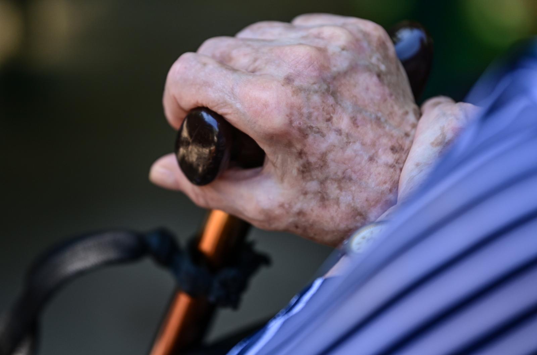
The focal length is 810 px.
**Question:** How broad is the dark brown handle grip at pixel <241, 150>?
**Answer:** About 0.029 meters.

